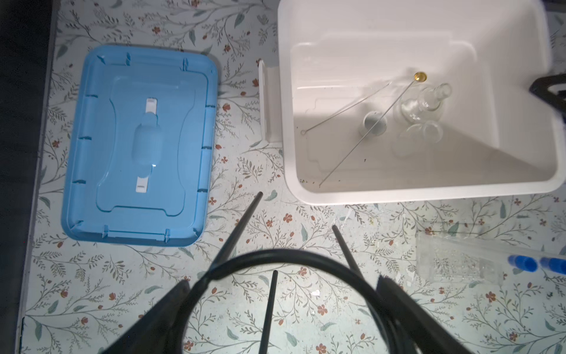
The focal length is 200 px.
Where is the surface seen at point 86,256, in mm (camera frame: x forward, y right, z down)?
(354, -352, 133)

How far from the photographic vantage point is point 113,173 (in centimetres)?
36.2

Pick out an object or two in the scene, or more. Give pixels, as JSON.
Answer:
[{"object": "test tubes", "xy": [522, 263]}, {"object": "black wire ring tripod", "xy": [287, 254]}]

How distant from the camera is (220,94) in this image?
1.279ft

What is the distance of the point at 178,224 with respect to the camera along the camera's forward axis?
0.360m

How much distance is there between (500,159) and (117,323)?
2.076ft

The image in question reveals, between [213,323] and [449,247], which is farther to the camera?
[449,247]

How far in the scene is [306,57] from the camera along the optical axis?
1.042 ft

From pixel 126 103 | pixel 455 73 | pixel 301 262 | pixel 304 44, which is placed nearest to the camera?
pixel 301 262

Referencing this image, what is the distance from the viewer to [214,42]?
397 mm

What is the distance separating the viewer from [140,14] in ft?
1.293

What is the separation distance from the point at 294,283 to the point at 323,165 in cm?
21.4

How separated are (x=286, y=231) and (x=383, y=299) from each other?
30.6 cm

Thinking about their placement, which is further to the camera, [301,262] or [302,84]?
[302,84]

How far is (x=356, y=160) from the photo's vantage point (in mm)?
392

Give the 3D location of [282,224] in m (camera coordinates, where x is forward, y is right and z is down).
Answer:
(0.376, -0.001, 0.083)

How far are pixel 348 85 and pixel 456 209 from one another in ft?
1.036

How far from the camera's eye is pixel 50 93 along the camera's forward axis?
37.4 cm
